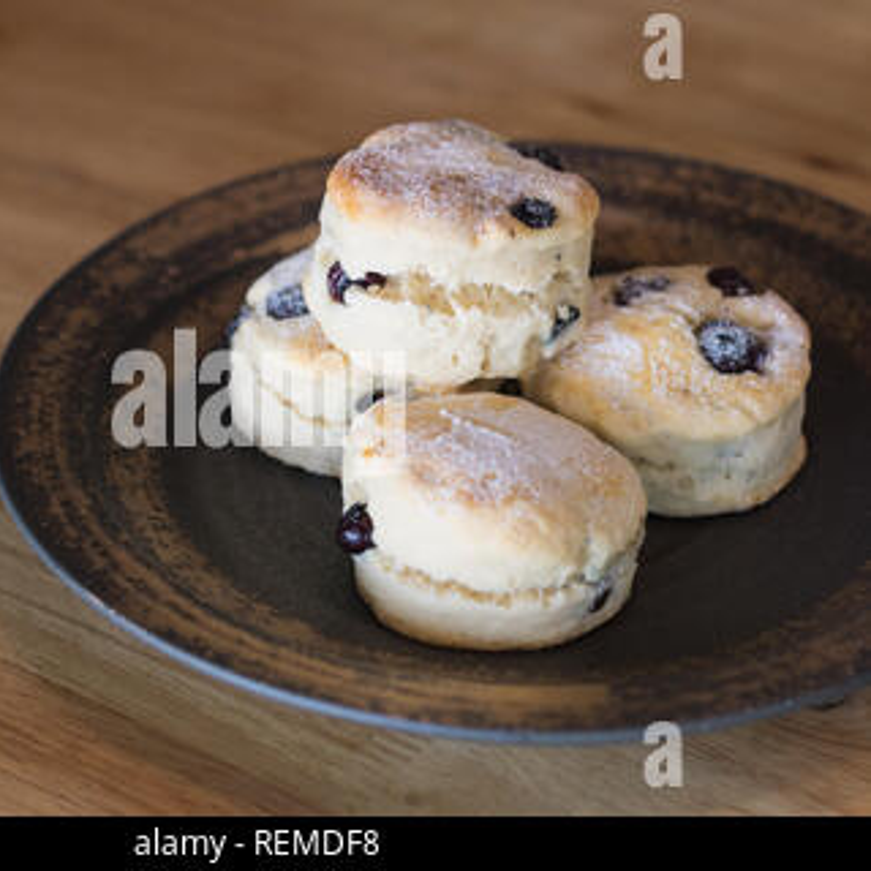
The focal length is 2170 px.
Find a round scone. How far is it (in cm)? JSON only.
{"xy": [488, 521], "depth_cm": 44.2}
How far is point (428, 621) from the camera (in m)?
0.454
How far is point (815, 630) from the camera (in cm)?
43.5
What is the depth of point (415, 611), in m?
0.454
